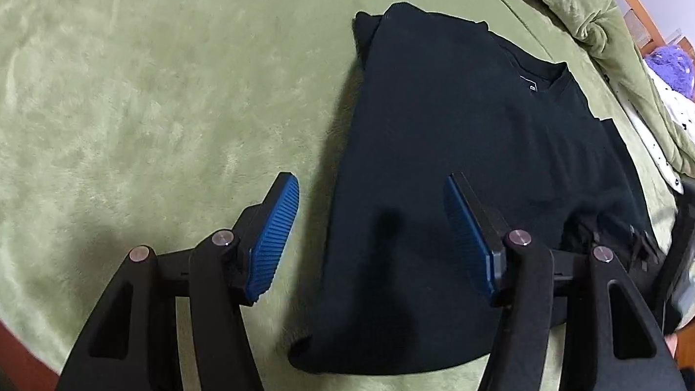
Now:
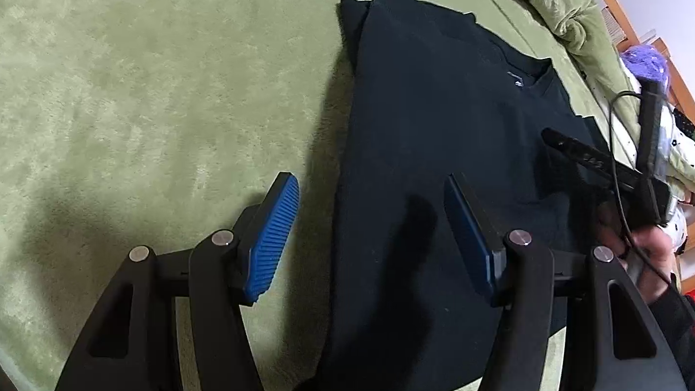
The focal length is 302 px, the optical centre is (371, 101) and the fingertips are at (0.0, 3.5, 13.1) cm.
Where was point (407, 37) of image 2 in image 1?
[415, 46]
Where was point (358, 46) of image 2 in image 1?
[367, 57]
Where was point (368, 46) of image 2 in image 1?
[376, 56]
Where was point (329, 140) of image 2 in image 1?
[341, 137]
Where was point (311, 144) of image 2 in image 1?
[325, 140]
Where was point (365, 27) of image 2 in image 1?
[374, 39]
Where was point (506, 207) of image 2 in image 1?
[511, 207]
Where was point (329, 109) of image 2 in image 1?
[342, 111]
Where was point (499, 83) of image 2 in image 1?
[509, 87]
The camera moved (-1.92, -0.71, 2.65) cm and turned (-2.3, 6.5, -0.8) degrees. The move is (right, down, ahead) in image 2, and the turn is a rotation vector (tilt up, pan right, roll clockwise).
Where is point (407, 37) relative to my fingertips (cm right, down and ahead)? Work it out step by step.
Match in image 1: (415, 46)
Lens distortion: small
Without the rotation = (415, 46) rotated by (2.3, -6.5, 0.8) degrees = (381, 34)
Shift in x = 381 - 407 = -26 px
Pixels from centre = 381 - 371 = 10 px
Depth = (focal length · move right - pixels from centre · move ahead) / shift = (302 · (-1.92) - 10 · 2.65) / (-26) = (-579.84 - 26.5) / (-26) = -606.34 / (-26) = 23.3 cm
Right of the camera ≈ 2.9 cm
Down from the camera ≈ -5.1 cm
From the fingertips = (right, down, depth) - fingertips = (2.9, -5.1, 23.3) - (0.0, 3.5, 13.1) = (2.9, -8.6, 10.2) cm
Between the fingers? no
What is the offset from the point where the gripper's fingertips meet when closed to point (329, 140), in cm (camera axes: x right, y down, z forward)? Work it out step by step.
Match in image 1: (341, 137)
Lens distortion: small
Without the rotation = (341, 137) rotated by (2.3, -6.5, 0.8) degrees = (306, 125)
Shift in x = 306 - 329 = -23 px
Pixels from centre = 306 - 371 = -65 px
Depth = (focal length · move right - pixels from centre · move ahead) / shift = (302 · (-1.92) - (-65) · 2.65) / (-23) = (-579.84 - (-172.25)) / (-23) = -407.59 / (-23) = 17.7 cm
Right of the camera = (x - centre x) · depth / focal length = (329 - 371) · 17.7 / 302 = -2.5 cm
Down from the camera = (y - centre y) · depth / focal length = (140 - 101) · 17.7 / 302 = 2.3 cm
From the fingertips = (right, down, depth) - fingertips = (-2.5, 2.3, 17.7) - (0.0, 3.5, 13.1) = (-2.5, -1.2, 4.6) cm
Between the fingers? no
